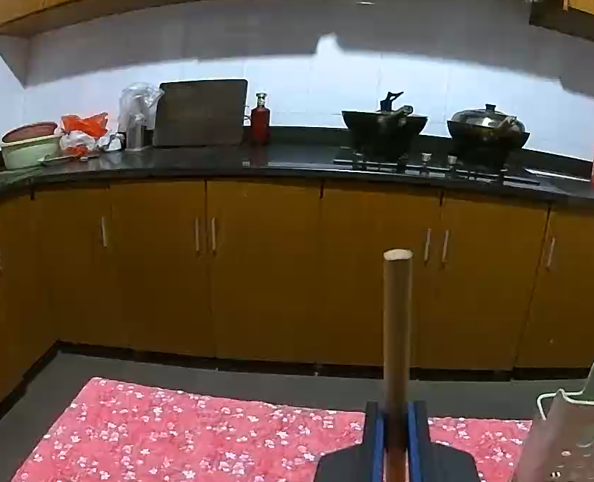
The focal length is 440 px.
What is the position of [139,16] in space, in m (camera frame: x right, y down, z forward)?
(-0.801, -1.084, 1.823)

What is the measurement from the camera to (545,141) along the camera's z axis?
5.664 feet

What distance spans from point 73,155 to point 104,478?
1.80 meters

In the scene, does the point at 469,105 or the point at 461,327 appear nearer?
the point at 461,327

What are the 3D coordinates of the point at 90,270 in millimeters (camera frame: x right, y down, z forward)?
(-797, 82, 1551)

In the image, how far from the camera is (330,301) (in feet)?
4.81

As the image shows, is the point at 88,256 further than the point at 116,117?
No

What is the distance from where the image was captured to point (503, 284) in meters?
1.37

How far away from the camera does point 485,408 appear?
1334 millimetres

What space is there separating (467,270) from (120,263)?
48.19 inches

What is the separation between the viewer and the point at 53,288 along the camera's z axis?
63.02 inches

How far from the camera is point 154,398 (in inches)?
18.44

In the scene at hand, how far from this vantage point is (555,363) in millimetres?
1435

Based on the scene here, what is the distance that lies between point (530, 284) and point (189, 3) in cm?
187.4

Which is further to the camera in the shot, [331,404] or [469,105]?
[469,105]

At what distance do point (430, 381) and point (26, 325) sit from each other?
159.9cm

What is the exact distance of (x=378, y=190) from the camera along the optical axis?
134.2 cm
